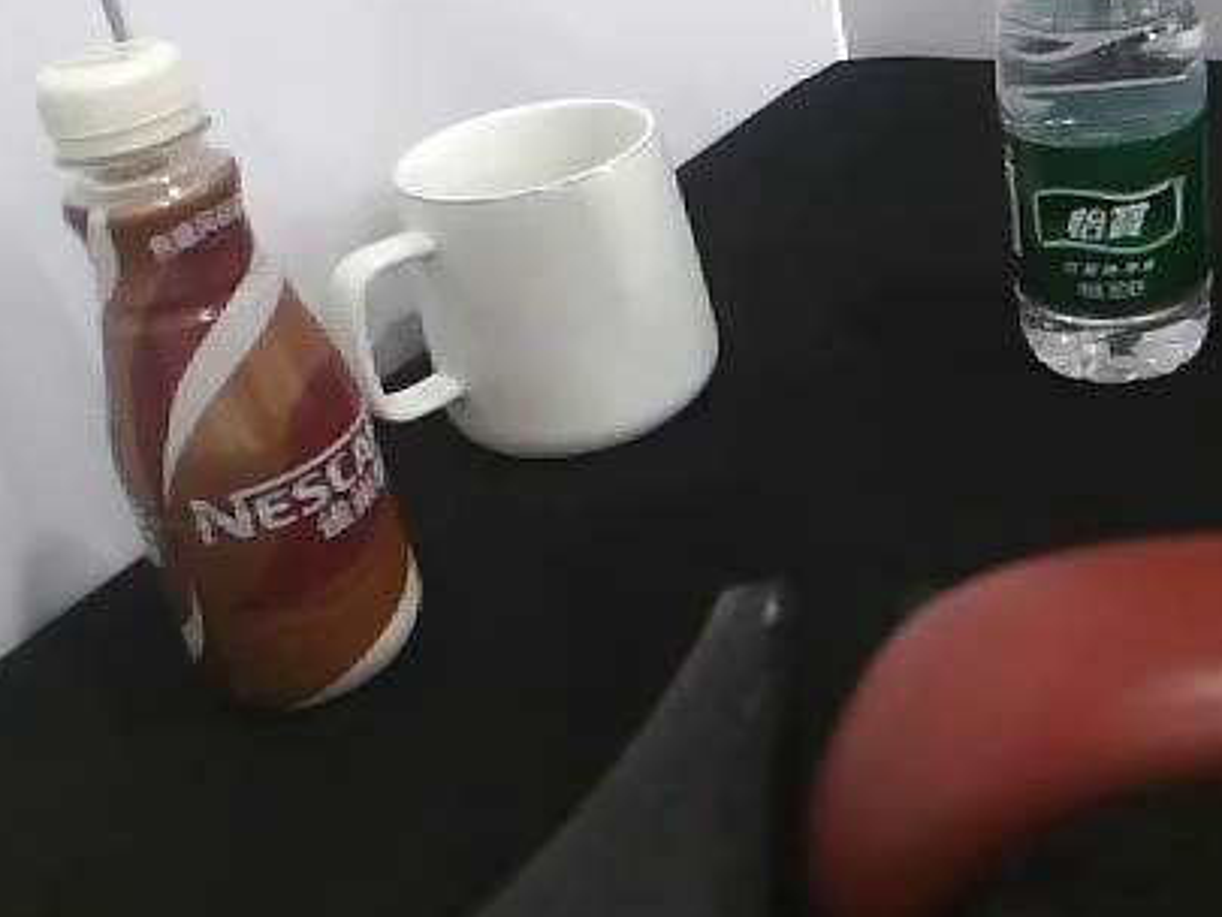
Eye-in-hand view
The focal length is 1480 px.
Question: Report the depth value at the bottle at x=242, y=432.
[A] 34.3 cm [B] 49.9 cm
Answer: [A]

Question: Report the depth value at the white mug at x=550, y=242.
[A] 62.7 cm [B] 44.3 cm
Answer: [B]

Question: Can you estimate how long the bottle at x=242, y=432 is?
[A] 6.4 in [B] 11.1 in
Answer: [A]

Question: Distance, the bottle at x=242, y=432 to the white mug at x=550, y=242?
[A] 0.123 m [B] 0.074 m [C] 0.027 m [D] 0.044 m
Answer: [A]

